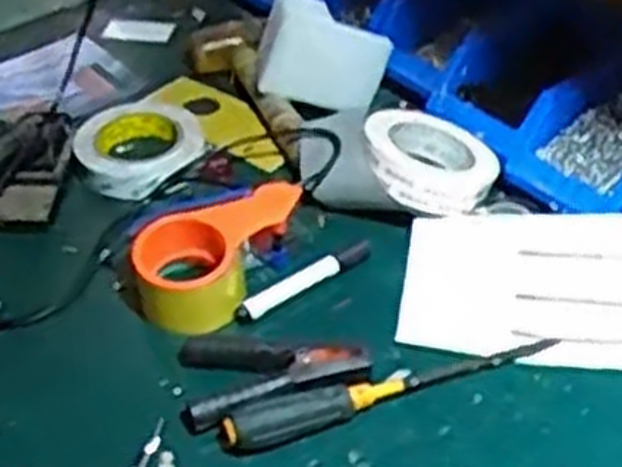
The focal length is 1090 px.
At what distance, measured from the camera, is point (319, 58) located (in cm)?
103.7

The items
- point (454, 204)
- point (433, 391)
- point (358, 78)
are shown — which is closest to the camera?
point (433, 391)

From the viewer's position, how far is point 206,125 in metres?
1.028

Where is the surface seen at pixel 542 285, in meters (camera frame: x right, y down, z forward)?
(0.182, 0.041, 0.878)

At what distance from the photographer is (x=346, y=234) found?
922 mm

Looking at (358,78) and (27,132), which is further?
(358,78)

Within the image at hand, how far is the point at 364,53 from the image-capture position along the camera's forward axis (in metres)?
1.036

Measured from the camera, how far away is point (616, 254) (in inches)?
34.30

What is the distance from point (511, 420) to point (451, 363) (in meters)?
0.063

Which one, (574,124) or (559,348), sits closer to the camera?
(559,348)

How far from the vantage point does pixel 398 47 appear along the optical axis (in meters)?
1.112

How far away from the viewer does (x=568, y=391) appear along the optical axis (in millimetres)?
792

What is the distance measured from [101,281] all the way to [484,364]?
0.318 m

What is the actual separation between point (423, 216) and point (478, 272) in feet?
0.227

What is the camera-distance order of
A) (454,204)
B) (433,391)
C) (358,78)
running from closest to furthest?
(433,391)
(454,204)
(358,78)

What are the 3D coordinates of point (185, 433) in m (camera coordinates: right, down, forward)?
(-0.089, 0.142, 0.767)

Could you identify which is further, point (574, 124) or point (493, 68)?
point (493, 68)

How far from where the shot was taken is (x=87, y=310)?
87.7cm

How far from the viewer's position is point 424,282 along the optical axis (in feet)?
2.921

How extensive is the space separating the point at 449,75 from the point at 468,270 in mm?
217

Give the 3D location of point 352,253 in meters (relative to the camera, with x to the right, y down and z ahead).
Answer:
(0.034, 0.017, 0.911)

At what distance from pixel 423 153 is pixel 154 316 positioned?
28.3 cm

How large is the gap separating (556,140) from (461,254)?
0.454 ft
